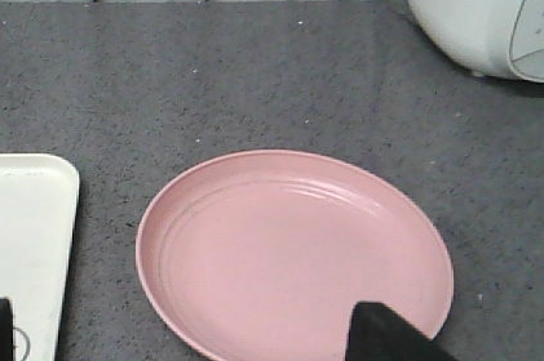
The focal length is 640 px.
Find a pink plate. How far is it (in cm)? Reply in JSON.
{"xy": [264, 245], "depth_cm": 43.8}
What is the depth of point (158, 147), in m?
0.530
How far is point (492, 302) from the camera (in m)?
0.413
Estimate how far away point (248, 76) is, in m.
0.614
